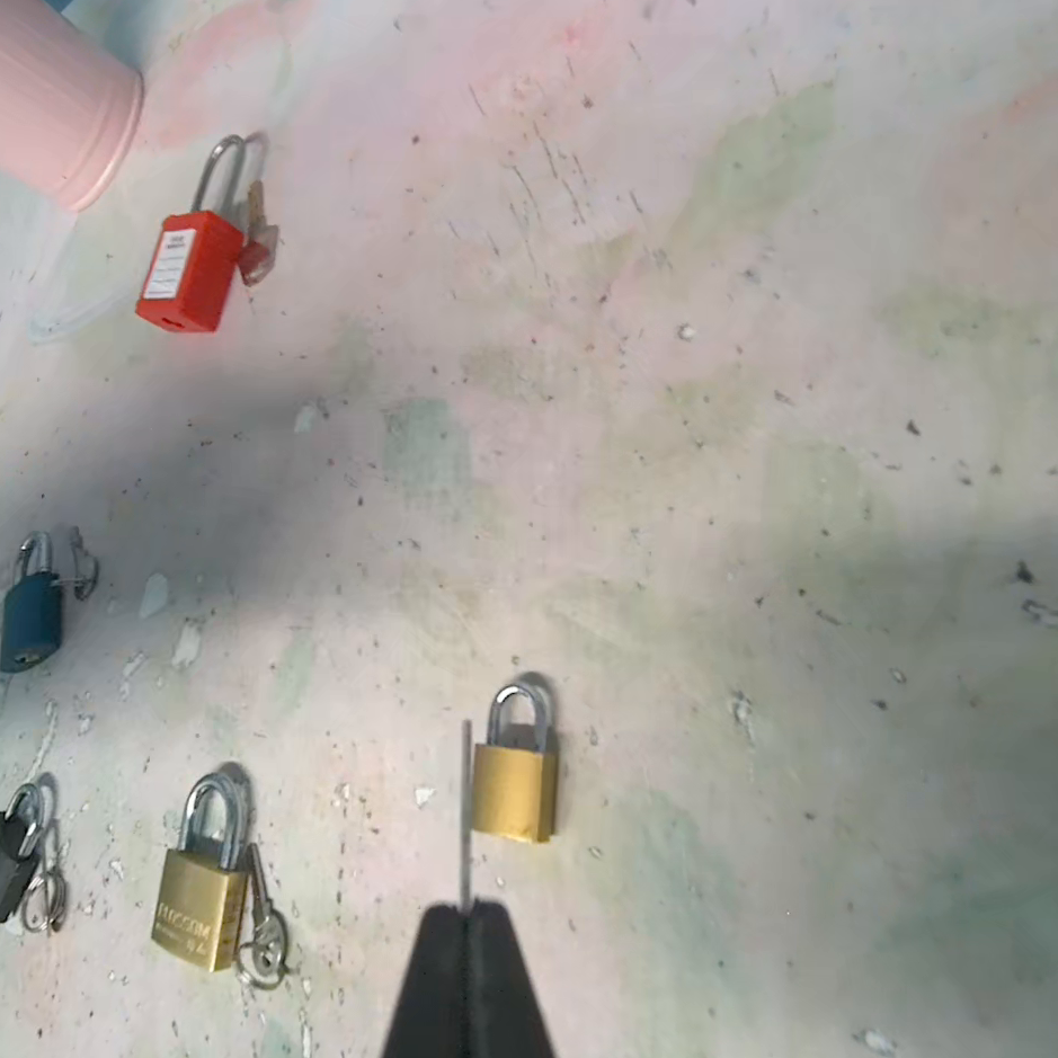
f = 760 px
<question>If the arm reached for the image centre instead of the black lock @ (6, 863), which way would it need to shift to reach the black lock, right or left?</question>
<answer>left</answer>
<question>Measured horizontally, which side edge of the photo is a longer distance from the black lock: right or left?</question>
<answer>right</answer>
